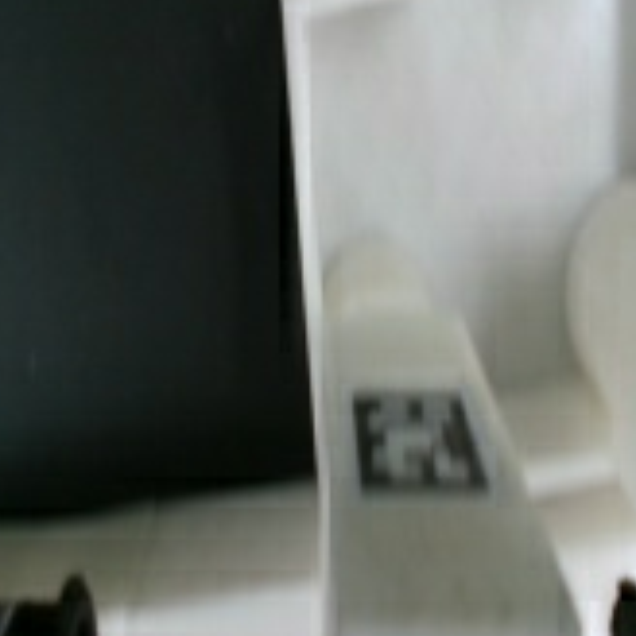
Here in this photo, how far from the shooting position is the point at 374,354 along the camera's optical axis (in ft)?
0.410

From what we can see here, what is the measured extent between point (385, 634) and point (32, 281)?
0.405 feet

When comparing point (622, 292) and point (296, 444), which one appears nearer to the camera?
point (622, 292)

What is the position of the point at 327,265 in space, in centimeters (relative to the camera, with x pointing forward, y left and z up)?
(16.5, -0.3, 0.8)

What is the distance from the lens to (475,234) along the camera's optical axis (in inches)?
6.51

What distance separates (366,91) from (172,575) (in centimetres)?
8.5

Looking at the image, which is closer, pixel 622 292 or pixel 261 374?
pixel 622 292

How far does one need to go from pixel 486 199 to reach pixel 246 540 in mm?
81

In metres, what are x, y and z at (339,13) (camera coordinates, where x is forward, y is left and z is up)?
(0.155, -0.005, 0.043)

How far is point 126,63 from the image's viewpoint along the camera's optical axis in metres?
0.156

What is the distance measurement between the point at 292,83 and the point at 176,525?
0.250ft

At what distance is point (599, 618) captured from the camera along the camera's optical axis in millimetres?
153

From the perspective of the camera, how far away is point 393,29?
156 millimetres

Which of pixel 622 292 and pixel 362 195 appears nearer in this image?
pixel 622 292

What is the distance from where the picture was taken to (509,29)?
0.157 m

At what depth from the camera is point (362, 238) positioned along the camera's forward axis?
0.165 m

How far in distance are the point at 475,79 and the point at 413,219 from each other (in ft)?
0.084

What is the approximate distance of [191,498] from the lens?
172mm

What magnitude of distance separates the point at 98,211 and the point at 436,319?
90 mm

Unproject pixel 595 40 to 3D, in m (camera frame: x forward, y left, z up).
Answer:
(0.158, -0.071, 0.040)

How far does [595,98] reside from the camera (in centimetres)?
16.0
